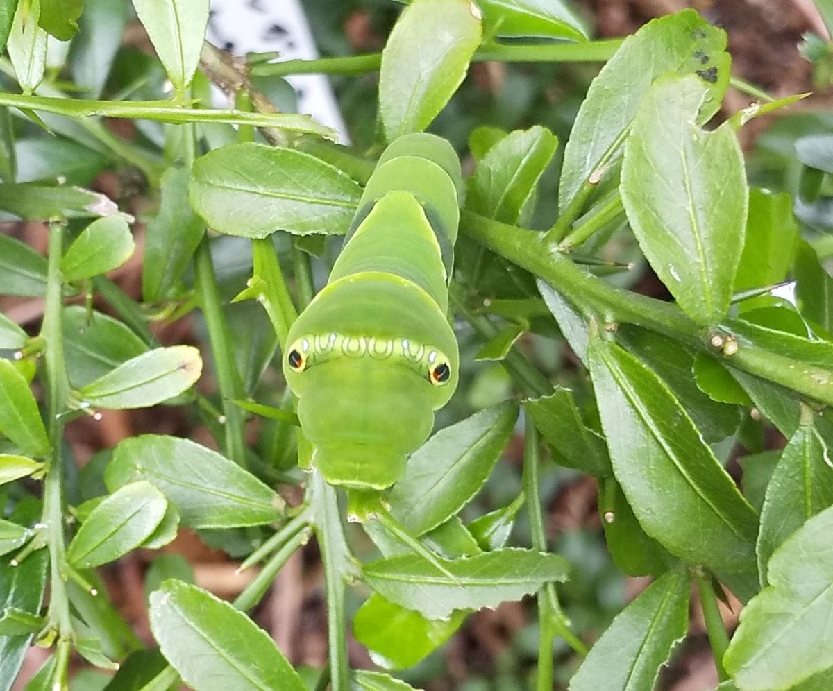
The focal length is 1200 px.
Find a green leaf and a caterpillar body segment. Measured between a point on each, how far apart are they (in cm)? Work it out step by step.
Green leaf: at (672, 471), depth: about 10.5 cm
Caterpillar body segment: at (383, 323), depth: about 9.6 cm
Gap across the image: about 2.8 cm
Depth gap = 10.5 - 9.6 = 0.9 cm
Distance = sqrt(gap across the image^2 + depth gap^2) = sqrt(2.8^2 + 0.9^2) = 2.9 cm
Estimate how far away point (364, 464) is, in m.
0.096
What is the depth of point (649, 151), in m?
0.099
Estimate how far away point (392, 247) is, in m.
0.107
